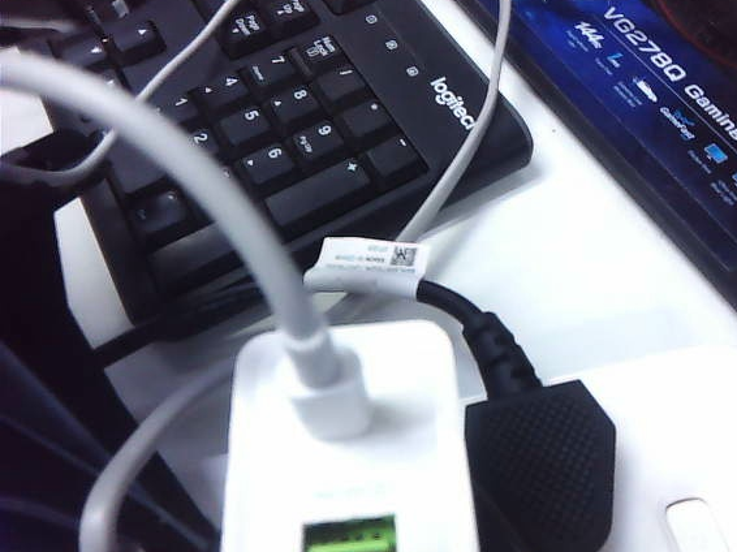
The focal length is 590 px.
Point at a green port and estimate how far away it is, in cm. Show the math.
Location: (348, 535)
Endpoints: (302, 544), (396, 534)
Span in pixels = sqrt((396 - 302)^2 + (544 - 534)^2) = 95 px
Real span ≈ 1.3 cm
Depth = focal length * real span / span in pixels = 590 * 1.3 / 95 = 8.1 cm
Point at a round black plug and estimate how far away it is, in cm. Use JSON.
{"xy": [541, 469], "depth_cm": 12.6}
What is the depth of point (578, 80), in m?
0.234
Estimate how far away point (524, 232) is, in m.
0.211
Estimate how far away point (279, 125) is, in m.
0.208
